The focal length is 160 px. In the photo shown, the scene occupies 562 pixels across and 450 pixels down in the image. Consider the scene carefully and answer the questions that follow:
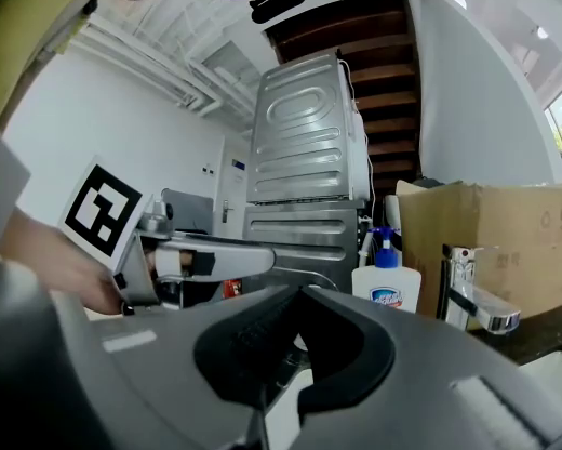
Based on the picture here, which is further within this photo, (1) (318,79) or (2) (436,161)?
(2) (436,161)

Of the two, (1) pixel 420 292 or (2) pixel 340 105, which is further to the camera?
(2) pixel 340 105

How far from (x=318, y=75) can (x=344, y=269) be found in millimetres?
876

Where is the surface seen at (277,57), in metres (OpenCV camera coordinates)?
(-0.083, -1.557, 1.092)

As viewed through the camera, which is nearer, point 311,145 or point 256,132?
point 311,145

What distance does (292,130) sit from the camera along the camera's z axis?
0.644 meters

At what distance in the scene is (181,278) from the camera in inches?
5.04

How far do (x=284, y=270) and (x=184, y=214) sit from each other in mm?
1549

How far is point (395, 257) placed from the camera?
18.6 cm

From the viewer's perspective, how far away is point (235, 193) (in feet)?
8.591

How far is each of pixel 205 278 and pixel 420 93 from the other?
1.950 m

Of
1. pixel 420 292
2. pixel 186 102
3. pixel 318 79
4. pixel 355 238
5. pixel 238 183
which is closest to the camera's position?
pixel 420 292

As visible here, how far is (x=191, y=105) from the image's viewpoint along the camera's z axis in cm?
168.8

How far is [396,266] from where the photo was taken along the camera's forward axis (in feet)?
0.602

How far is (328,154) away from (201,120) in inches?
89.48

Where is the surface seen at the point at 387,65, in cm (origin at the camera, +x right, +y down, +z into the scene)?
(94.5, -145.6, 89.3)

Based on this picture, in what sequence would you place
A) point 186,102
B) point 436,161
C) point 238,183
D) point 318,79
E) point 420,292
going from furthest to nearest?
point 238,183, point 186,102, point 436,161, point 318,79, point 420,292

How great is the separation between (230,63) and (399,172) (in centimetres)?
253.0

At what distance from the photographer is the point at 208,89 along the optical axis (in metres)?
1.463

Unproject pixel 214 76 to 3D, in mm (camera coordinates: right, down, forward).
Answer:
(-767, -1561, 1304)

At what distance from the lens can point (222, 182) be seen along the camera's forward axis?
94.11 inches

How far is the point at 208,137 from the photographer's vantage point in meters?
2.103

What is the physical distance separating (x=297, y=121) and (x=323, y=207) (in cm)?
40.4
